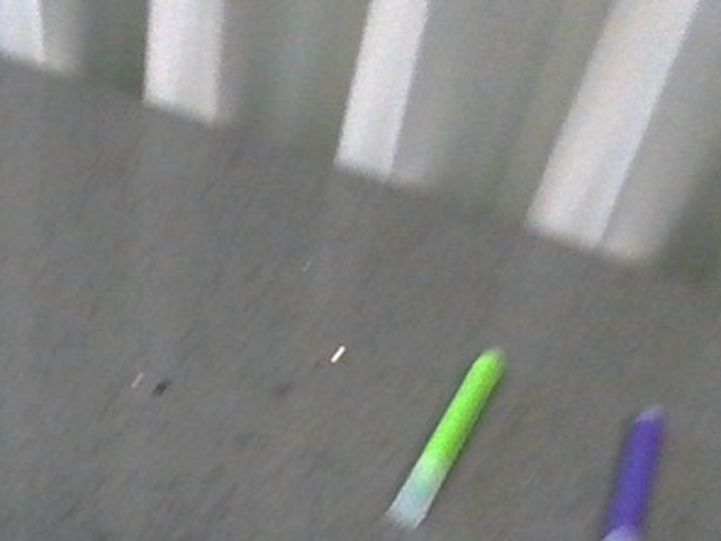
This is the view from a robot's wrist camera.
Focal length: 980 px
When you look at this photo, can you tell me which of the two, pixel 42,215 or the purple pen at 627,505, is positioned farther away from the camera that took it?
pixel 42,215

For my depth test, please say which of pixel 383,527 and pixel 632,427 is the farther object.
pixel 632,427

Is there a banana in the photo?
no

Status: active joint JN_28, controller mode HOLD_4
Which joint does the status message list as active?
JN_28

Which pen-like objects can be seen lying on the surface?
a green one and a purple one

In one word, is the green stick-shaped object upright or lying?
lying

